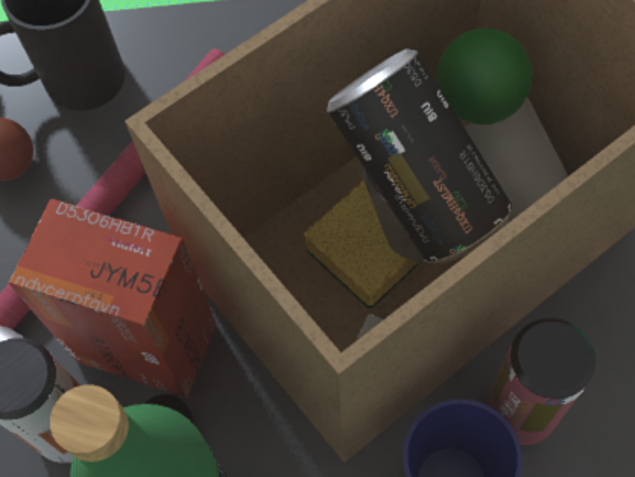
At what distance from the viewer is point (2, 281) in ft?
2.551

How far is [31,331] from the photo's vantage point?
0.758m

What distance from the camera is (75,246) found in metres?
0.611

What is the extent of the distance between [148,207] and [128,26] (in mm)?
183

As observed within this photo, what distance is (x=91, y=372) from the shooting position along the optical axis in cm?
74.2

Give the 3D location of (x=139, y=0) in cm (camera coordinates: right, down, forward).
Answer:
(-32.1, -42.7, 178.0)

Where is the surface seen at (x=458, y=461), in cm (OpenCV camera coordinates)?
(10.2, 16.2, 69.8)

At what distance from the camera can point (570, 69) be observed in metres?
0.701

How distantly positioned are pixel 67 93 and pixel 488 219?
1.318 ft

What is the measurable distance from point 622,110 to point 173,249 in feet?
1.069

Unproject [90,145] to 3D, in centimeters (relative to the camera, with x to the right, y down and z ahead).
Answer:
(-19.1, -7.8, 82.8)

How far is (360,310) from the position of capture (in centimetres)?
75.2

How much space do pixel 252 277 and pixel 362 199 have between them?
0.232 m

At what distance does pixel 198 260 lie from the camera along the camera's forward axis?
686 mm

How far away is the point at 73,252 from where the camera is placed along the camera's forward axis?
609mm

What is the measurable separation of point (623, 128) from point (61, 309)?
1.332 feet

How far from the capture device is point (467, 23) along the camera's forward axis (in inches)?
29.98
